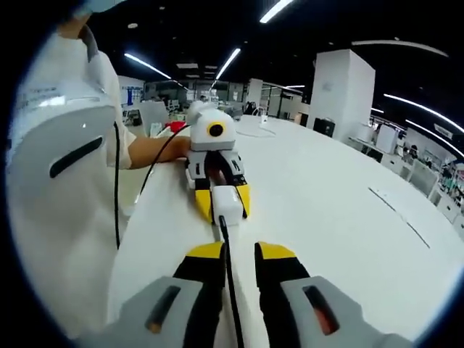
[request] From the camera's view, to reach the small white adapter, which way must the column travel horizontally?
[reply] Left.
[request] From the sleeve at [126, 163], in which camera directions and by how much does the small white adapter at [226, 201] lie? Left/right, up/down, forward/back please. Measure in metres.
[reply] Right: 0.279 meters / down: 0.067 meters / back: 0.122 meters.
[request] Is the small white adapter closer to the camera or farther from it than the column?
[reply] Closer.
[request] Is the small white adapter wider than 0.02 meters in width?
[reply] Yes.
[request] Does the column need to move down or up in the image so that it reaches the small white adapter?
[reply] Down.
